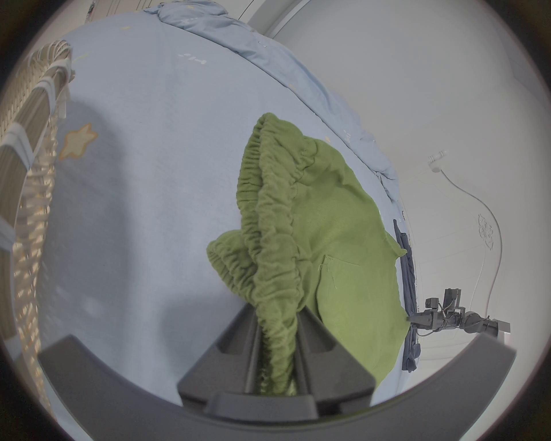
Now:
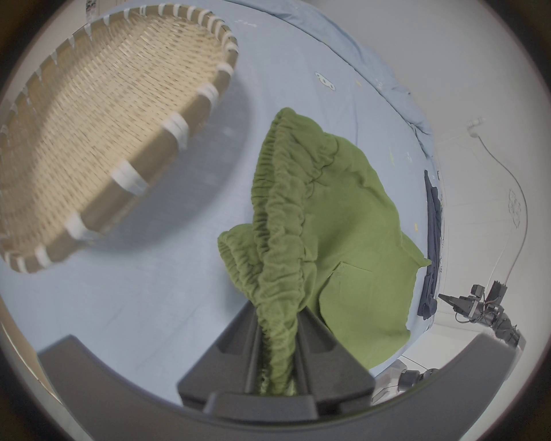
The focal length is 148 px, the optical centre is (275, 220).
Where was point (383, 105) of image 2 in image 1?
[351, 159]
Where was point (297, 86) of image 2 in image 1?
[237, 159]
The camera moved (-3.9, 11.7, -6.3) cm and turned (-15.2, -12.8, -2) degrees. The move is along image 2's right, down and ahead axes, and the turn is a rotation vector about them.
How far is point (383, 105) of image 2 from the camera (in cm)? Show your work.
In image 1: (351, 159)
Lens distortion: too large to triangulate
Depth ≈ 35.0 cm
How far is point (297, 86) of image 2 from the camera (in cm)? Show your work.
In image 1: (237, 159)
Lens distortion: too large to triangulate
Depth ≈ 18.1 cm
